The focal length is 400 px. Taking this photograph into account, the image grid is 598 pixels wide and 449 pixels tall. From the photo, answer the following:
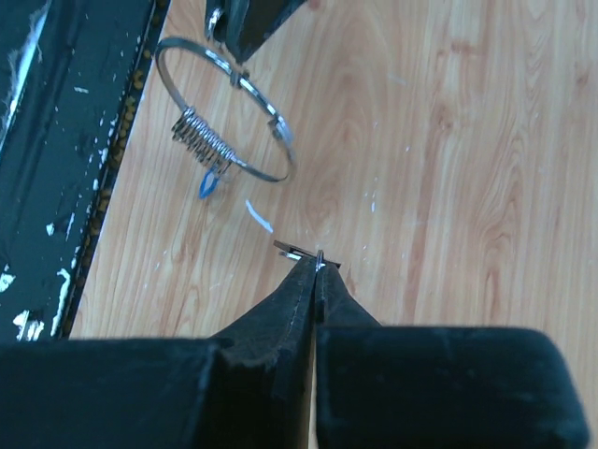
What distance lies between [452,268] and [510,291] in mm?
77

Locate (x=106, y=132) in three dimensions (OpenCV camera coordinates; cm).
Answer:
(-14.3, -6.9, 31.3)

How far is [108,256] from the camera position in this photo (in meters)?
0.305

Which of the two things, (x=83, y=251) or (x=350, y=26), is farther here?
(x=350, y=26)

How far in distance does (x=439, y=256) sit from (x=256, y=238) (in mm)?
180

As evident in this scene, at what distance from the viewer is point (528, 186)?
0.424 meters

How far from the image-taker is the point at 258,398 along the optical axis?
0.050 m

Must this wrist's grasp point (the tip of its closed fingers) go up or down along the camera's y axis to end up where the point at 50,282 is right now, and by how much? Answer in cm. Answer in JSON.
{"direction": "down", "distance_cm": 2.4}

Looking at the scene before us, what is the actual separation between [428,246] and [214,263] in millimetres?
200

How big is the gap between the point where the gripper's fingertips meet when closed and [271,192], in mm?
201

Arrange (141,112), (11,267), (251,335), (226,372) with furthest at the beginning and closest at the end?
(141,112)
(11,267)
(251,335)
(226,372)

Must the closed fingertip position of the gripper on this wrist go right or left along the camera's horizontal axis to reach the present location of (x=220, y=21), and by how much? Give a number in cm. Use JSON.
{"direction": "left", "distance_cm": 3.1}

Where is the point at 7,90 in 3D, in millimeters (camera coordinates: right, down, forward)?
(-202, -93, 294)

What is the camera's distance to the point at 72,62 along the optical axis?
310 millimetres

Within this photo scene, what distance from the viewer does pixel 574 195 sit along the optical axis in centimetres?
44.3

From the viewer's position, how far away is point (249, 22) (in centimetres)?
12.4

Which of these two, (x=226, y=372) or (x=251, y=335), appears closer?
(x=226, y=372)

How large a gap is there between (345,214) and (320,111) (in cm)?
9.6

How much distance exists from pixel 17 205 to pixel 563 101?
55.4cm

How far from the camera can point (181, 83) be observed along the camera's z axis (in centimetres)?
33.1

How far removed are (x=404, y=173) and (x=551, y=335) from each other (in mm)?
246

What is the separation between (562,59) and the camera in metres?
0.459

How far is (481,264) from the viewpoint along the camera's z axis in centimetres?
39.7

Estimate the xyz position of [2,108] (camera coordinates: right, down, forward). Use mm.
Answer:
(-203, -79, 291)

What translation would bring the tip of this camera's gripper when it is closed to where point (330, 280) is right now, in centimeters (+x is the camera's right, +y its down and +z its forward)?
(0.3, 0.0, -2.8)

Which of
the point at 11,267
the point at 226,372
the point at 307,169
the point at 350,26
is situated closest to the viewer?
the point at 226,372
